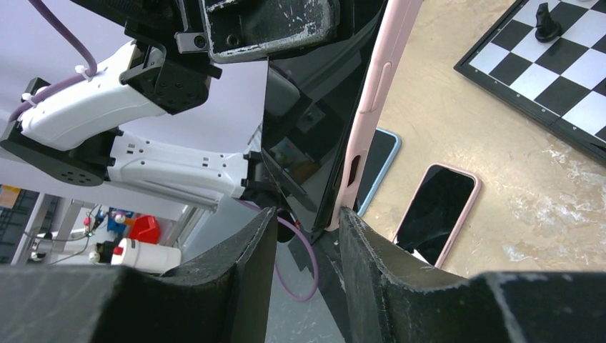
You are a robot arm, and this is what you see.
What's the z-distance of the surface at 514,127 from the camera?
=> approximately 379 mm
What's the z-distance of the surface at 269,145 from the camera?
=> approximately 193 mm
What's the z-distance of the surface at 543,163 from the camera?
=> approximately 346 mm
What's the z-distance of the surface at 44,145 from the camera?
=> approximately 362 mm
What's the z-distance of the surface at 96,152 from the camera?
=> approximately 409 mm
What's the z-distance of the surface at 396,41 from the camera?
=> approximately 93 mm
